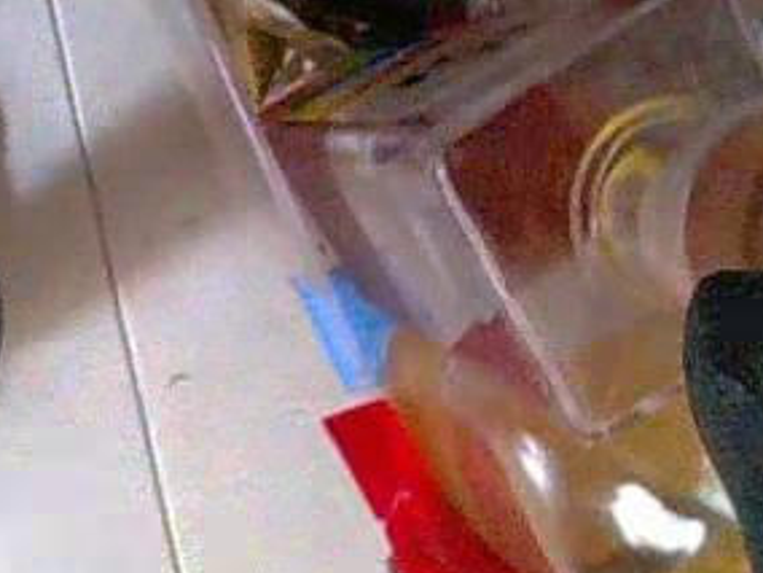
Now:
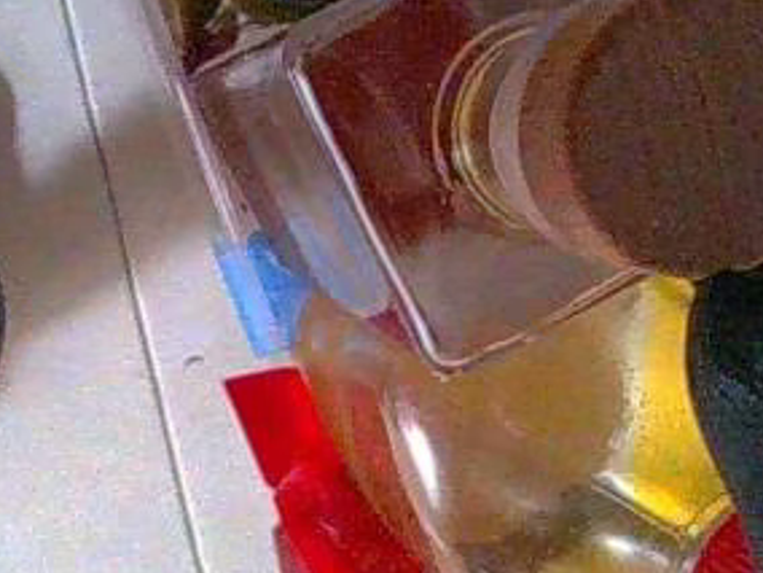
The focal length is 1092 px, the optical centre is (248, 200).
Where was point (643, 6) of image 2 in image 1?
moved
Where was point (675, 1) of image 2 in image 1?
moved
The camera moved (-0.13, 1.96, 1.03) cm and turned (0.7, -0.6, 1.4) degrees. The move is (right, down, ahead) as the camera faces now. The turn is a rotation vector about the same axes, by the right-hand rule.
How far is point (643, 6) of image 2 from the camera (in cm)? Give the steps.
In image 1: it moved, so can't triangulate
Depth by eye ~ 9.9 cm
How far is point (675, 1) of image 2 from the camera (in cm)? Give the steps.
In image 1: it moved, so can't triangulate
Depth by eye ~ 9.9 cm
